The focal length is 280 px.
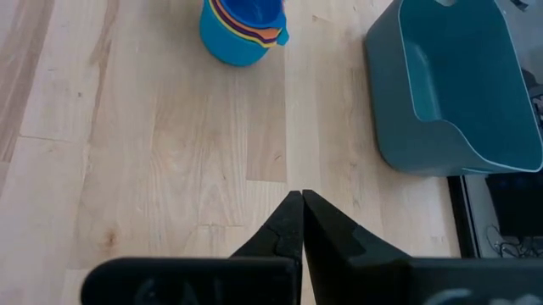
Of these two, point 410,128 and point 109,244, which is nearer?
point 109,244

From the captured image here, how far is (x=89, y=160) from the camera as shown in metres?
0.22

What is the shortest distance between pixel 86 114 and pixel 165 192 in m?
0.09

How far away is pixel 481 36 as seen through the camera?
419mm

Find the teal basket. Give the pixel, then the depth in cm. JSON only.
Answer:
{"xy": [459, 93], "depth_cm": 44.1}

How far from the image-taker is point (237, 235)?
0.864 ft

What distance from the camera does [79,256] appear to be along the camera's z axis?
0.20 metres

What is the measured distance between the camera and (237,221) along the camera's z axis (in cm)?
26.7

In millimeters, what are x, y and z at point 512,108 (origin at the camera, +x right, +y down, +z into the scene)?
(333, -63, 377)

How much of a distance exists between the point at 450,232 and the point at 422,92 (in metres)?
0.23

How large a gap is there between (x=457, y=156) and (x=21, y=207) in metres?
0.39

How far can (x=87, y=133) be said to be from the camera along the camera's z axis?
0.23m

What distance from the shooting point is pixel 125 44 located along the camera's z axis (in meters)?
0.26

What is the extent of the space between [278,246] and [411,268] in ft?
0.11

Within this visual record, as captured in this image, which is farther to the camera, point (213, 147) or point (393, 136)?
point (393, 136)

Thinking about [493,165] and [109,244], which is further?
[493,165]

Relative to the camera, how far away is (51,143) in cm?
21.4

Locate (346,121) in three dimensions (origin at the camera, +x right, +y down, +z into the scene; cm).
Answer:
(9.9, -4.4, 37.1)
